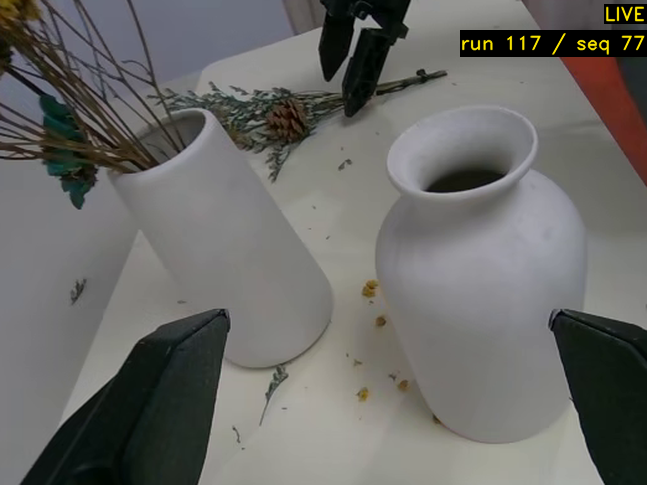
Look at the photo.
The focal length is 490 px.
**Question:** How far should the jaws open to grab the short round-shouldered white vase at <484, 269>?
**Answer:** 71 mm, roughly.

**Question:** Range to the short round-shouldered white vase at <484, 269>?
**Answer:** About 151 mm.

